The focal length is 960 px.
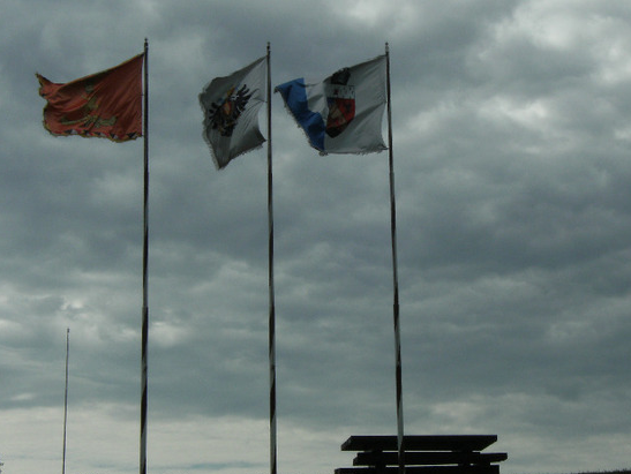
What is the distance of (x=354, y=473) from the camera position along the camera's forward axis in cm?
2346

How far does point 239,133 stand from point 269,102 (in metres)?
1.21

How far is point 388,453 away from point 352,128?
8130 mm

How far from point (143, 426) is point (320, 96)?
9.19 metres

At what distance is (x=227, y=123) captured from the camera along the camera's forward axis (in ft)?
80.7

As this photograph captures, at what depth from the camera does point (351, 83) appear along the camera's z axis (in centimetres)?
2453

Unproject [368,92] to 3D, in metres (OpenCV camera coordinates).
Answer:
(1.36, -3.69, 24.56)

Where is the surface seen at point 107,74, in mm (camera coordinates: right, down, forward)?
(-5338, -4187, 24900)

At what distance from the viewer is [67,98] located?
2461cm

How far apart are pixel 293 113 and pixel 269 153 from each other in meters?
1.27

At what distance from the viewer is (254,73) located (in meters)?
24.8

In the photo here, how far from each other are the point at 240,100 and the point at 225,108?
0.45 meters

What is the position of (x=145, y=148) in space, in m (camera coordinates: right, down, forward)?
(-4.36, -2.29, 24.90)

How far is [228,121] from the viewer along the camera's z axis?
24.6m

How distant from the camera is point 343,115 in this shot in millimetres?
24360

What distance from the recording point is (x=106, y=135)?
24741 mm

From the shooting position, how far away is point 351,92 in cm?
2450

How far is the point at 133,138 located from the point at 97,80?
1761mm
